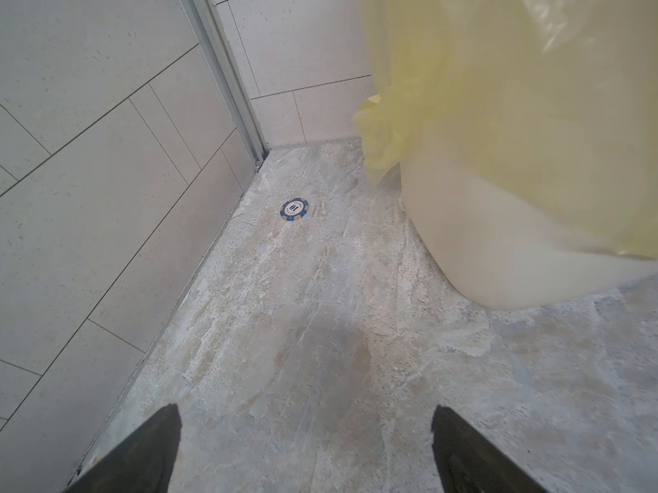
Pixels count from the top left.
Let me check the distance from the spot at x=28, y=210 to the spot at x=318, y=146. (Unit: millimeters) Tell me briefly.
The straight-line distance between the spot at x=28, y=210 and the spot at x=318, y=146 is 381 millimeters.
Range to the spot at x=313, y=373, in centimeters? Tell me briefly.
The camera sees the spot at x=313, y=373 at a depth of 23.3 centimeters.
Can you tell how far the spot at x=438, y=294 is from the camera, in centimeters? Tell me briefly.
In this image, the depth of the spot at x=438, y=294 is roughly 25.7 centimeters.
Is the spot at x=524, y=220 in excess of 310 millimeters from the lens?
No
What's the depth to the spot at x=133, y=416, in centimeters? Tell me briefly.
From the lens, the spot at x=133, y=416 is about 23.7 centimeters away.
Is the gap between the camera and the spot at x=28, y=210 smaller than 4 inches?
No
